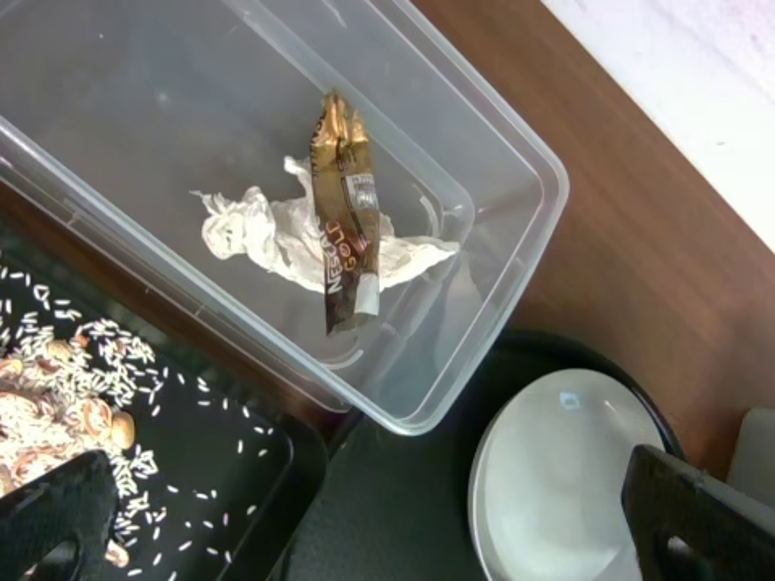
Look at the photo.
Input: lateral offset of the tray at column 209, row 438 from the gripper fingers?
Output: Probably 97 millimetres to the left.
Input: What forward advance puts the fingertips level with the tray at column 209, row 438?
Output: About 166 millimetres, forward only.
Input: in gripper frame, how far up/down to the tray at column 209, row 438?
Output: Move the gripper 139 millimetres down.
